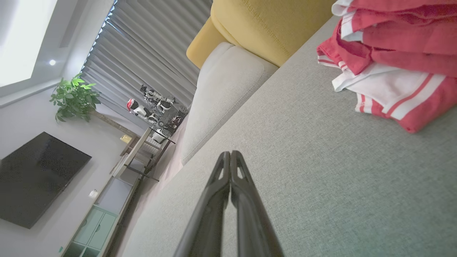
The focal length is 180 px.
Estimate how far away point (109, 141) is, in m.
3.20
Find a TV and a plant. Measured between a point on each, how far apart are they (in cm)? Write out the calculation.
TV: pixel (35, 178), depth ≈ 200.1 cm
Plant: pixel (73, 98), depth ≈ 282.3 cm
Gap in the image plane ≈ 119.2 cm
Depth gap = 282.3 - 200.1 = 82.2 cm
Total distance = √(gap in the image plane² + depth gap²) = √(119.2² + 82.2²) = 144.8 cm
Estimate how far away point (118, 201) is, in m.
2.29
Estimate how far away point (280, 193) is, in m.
0.20
